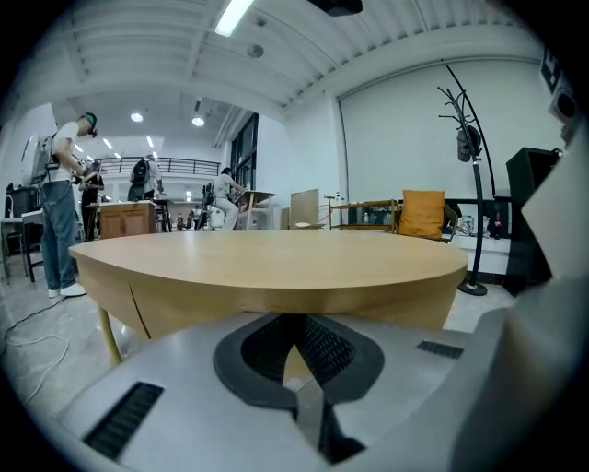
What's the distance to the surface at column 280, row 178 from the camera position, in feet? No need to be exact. Depth: 9 ft.
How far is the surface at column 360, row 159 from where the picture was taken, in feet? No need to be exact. 6 ft, roughly.
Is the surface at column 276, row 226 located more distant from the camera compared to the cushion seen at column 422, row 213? Yes.
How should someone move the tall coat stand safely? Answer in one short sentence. Hold it upright by its pole and move it slowly so it doesn't tip over.
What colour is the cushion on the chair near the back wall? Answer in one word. Orange
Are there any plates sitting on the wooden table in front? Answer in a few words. No, the tabletop is empty.
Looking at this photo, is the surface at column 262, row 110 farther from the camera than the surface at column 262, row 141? No.
